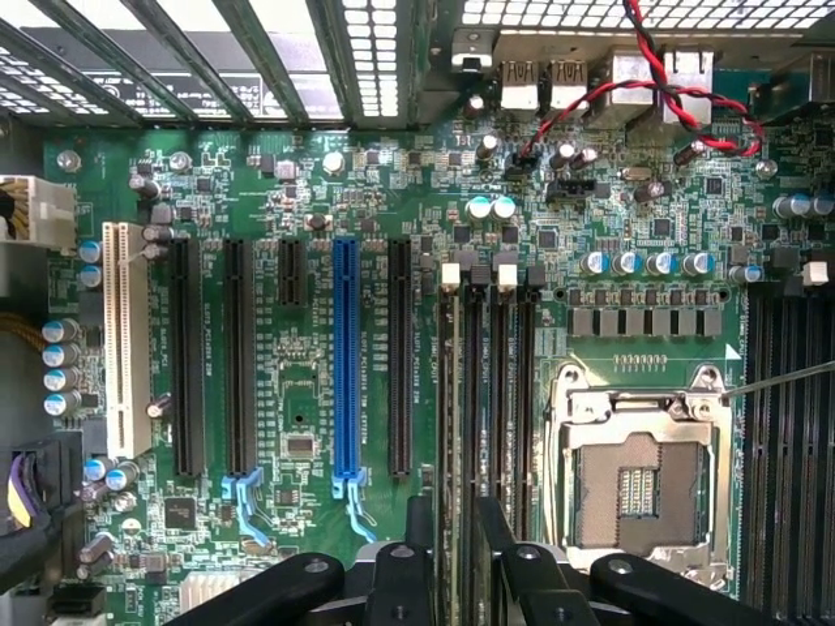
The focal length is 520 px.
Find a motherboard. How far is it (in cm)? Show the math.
Location: (317, 329)
Edge pixels: (54, 371), (744, 368)
Apparent size = sqrt((744 - 54)**2 + (371 - 368)**2) = 690 px
Real size ~ 26.9 cm
Depth = focal length * real size / apparent size = 520 * 26.9 / 690 = 20.3 cm
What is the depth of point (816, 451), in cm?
20.7
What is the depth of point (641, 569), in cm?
10.0
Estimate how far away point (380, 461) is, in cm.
20.4
